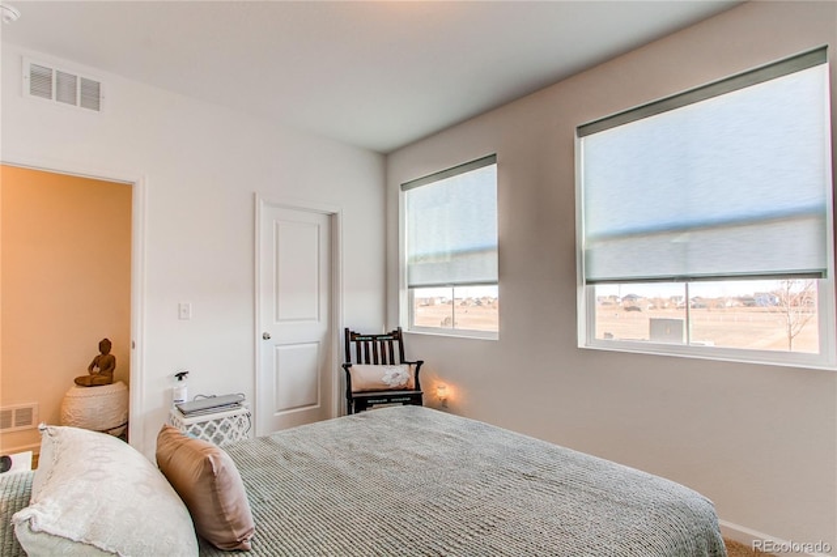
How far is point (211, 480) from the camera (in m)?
1.036
